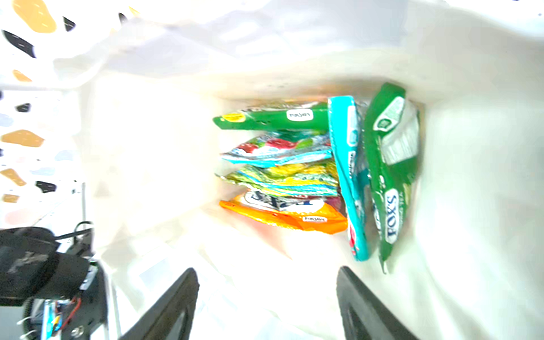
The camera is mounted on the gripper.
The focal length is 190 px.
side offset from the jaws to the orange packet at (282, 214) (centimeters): right 1.8
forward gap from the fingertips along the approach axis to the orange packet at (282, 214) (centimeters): 10.0
